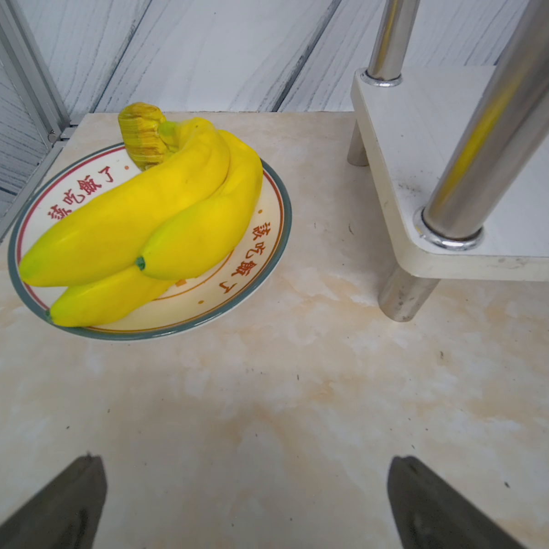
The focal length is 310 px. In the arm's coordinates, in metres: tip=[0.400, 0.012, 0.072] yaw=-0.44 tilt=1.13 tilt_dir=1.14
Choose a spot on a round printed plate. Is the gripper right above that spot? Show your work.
Round printed plate: at (196, 300)
Going straight down, the gripper lands at: (239, 493)
Error right in the image ≈ -0.026 m
Error up in the image ≈ 0.094 m
Image right, in the arm's axes = (cos(yaw), sin(yaw)) = (cos(-0.44), sin(-0.44)) = (0.905, -0.426)
Image up, in the arm's axes = (-sin(yaw), cos(yaw)) = (0.426, 0.905)
Move = error right * image right + error up * image up = -0.026 * (0.905, -0.426) + 0.094 * (0.426, 0.905) = (0.017, 0.096) m
Goal = tip + move = (0.400, 0.012) + (0.017, 0.096) = (0.417, 0.108) m
Length of the move = sqrt(0.017^2 + 0.096^2) = 0.097 m
Lined up (within 0.02 m)? 0.097 >= 0.02, so no
